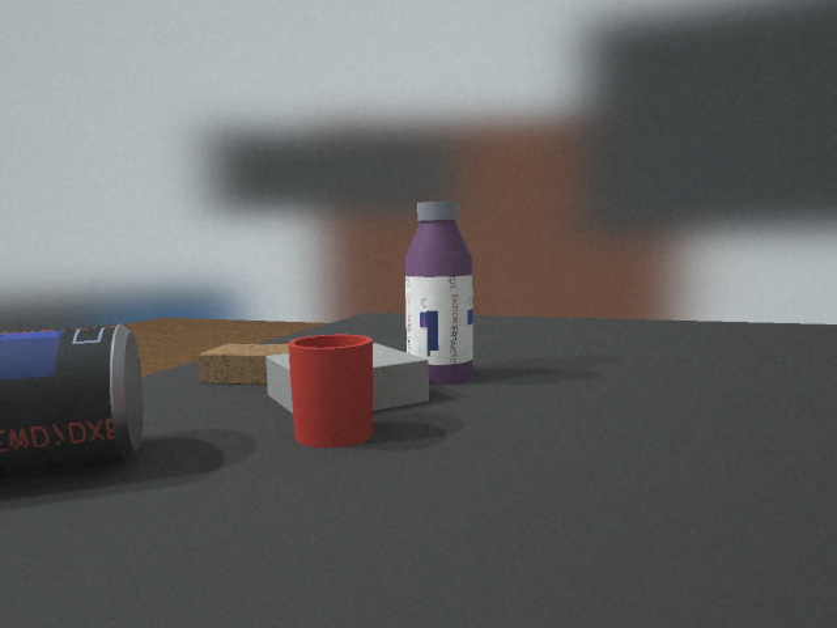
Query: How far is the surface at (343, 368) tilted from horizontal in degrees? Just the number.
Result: 89
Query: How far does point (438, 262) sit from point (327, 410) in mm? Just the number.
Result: 155
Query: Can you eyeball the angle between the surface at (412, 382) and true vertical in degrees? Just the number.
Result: 0
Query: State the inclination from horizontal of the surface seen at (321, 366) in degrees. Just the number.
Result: 89
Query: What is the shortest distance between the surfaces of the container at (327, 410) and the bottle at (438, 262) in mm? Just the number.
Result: 96
